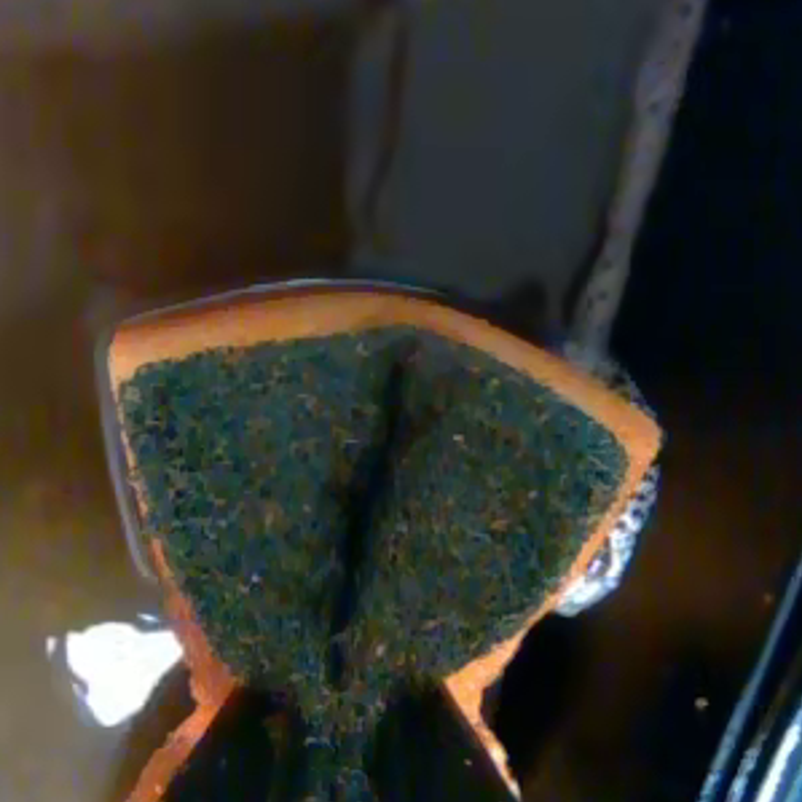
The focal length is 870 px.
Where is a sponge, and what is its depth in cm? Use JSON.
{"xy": [387, 465], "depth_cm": 8.0}
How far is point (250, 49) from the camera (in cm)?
9.4
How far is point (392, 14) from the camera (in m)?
0.10
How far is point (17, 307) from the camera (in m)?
0.10
